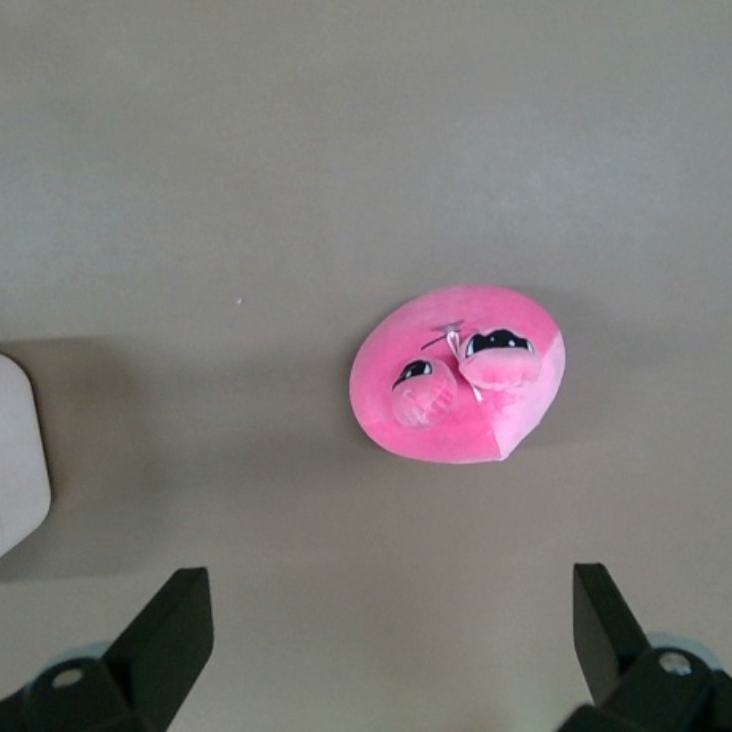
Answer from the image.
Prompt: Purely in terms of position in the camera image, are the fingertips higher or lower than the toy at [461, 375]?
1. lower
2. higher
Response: 1. lower

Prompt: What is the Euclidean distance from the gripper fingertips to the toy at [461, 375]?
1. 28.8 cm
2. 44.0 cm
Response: 1. 28.8 cm

